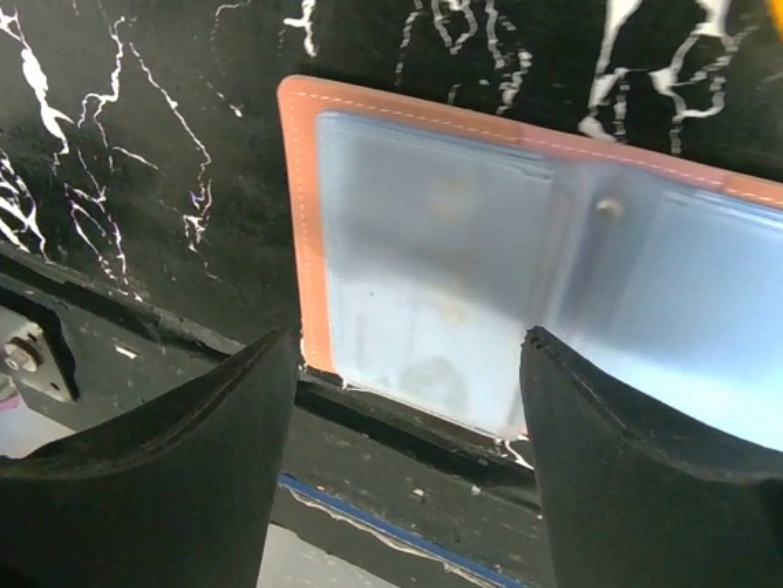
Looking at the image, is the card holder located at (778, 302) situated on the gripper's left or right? Right
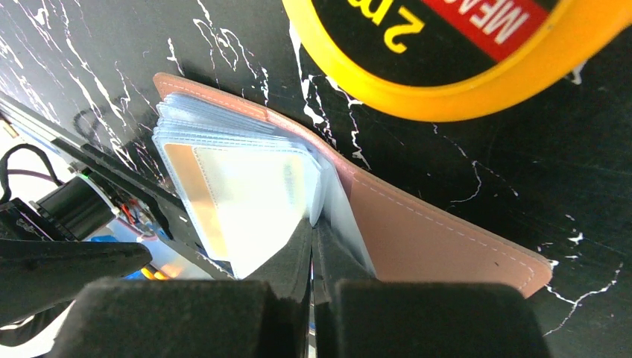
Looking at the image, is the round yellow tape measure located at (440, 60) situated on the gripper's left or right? Right
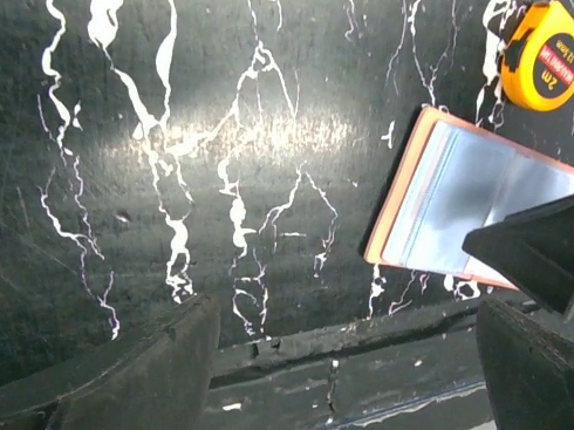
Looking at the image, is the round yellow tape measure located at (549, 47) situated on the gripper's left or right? Right
